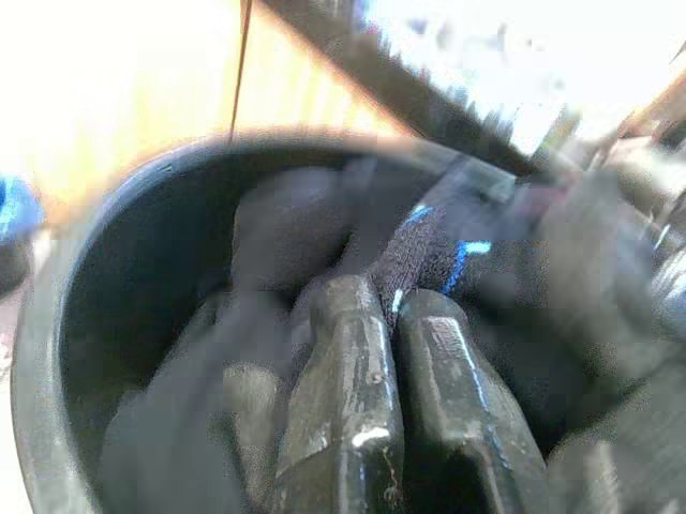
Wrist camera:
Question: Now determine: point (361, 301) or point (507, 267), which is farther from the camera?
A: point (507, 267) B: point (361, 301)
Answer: A

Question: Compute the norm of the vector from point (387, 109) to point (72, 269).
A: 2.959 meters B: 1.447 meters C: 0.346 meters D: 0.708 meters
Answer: D

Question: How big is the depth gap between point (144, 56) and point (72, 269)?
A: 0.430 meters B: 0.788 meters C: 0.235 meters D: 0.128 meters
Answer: B

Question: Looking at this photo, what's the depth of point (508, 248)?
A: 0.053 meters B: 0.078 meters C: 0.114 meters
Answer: C

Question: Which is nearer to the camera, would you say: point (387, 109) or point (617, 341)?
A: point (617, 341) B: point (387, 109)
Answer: A

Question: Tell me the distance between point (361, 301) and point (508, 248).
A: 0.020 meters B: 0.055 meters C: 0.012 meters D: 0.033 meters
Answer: B

